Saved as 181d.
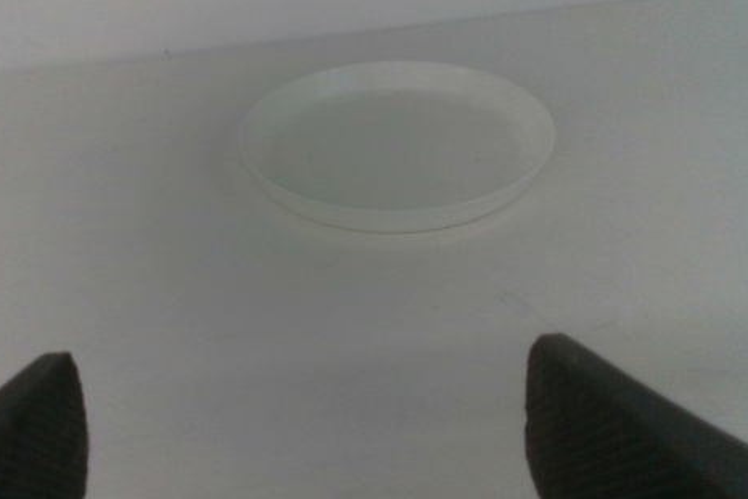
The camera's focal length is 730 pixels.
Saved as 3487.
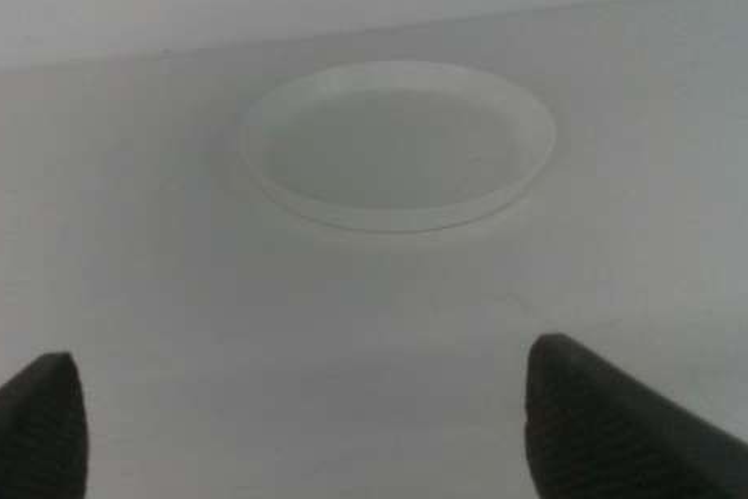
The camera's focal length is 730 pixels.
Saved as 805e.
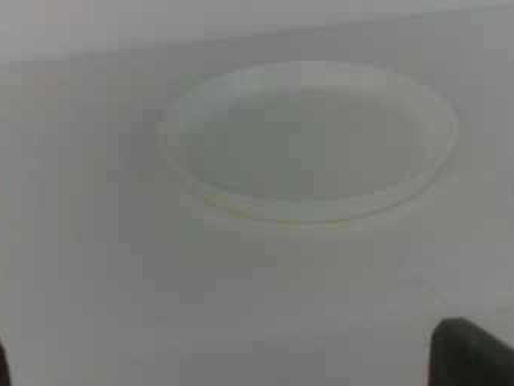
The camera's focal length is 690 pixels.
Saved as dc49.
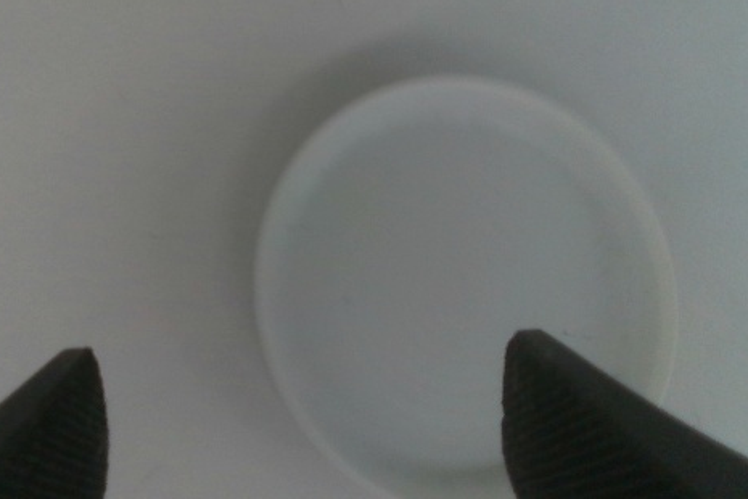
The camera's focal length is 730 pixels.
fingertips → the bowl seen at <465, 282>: 9.1 inches
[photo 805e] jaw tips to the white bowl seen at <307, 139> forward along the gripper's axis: 13.2 inches
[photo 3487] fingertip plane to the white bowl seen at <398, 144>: 13.2 inches
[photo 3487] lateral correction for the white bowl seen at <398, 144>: 2.6 inches to the right
